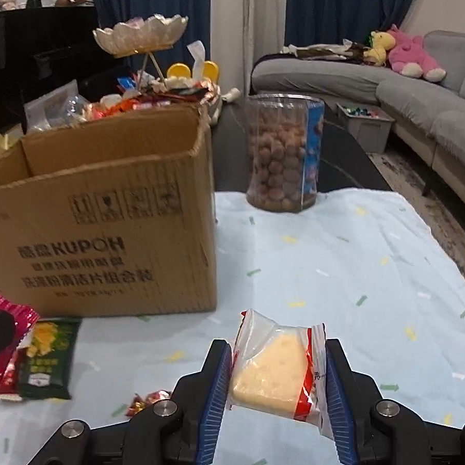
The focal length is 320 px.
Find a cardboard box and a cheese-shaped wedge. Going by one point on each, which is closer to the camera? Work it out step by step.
Cardboard box: at (91, 220), depth ≈ 19.9 cm
Cheese-shaped wedge: at (269, 383), depth ≈ 11.0 cm
Compare the depths: 11.0 < 19.9
Closer: cheese-shaped wedge
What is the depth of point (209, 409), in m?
0.076
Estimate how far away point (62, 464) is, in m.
0.047
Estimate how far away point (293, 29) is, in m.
2.061
